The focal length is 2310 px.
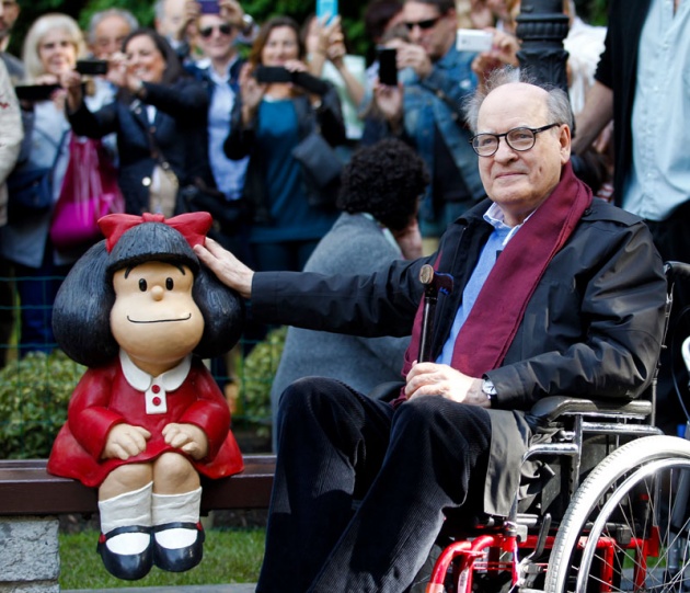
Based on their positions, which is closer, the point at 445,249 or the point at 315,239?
the point at 445,249

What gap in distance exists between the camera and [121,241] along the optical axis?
733cm

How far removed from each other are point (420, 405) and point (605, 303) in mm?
786

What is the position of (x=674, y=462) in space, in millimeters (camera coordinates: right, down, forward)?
(946, 475, 6650)

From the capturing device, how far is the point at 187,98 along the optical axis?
42.5 ft

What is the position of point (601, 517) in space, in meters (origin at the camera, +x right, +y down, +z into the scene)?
(0.70, 0.61, 6.35)

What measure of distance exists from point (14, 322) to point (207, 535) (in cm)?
288

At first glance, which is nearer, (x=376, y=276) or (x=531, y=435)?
(x=531, y=435)

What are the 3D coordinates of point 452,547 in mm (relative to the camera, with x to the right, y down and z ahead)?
(294, 684, 6308)

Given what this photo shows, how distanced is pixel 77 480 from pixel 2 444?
3.66m

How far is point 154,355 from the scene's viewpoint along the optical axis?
7.29m

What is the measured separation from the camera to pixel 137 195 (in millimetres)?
13056

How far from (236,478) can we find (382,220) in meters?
2.06

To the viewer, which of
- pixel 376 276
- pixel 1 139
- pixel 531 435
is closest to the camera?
pixel 531 435

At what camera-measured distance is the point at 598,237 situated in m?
6.97

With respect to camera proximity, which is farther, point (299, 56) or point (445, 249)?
point (299, 56)

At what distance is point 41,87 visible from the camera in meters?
13.1

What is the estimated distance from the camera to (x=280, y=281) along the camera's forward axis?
7.94 meters

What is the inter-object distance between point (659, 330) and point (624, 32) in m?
2.93

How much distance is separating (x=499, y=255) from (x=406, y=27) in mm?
5977

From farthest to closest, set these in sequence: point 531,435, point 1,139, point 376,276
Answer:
point 1,139, point 376,276, point 531,435

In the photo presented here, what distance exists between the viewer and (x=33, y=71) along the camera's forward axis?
13760 millimetres

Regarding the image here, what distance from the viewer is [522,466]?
254 inches
